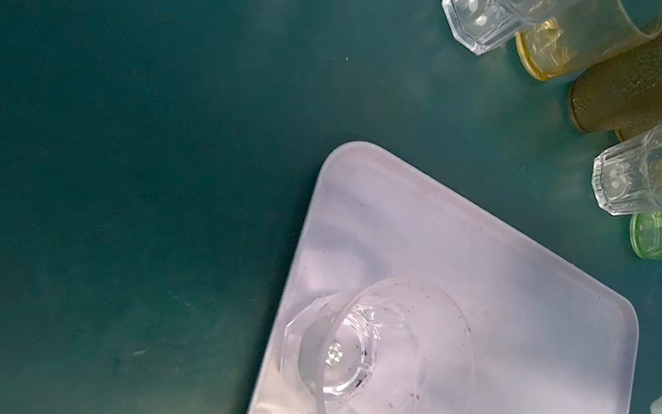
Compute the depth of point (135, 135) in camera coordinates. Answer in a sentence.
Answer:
Along the camera's viewing axis, point (135, 135) is 21.9 cm out.
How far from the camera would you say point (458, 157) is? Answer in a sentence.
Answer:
Judging by eye, point (458, 157) is 30.3 cm from the camera.
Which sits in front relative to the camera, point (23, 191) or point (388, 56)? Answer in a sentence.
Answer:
When point (23, 191) and point (388, 56) are compared by distance to the camera, the closer is point (23, 191).
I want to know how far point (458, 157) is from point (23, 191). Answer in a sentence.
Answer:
Point (458, 157) and point (23, 191) sit about 26.3 cm from each other.
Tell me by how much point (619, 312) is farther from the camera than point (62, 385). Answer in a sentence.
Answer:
The front-to-back separation from point (62, 385) back to point (619, 312) is 17.2 cm.
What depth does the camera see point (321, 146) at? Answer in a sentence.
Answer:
Seen from the camera, point (321, 146) lies at a depth of 25.7 cm.
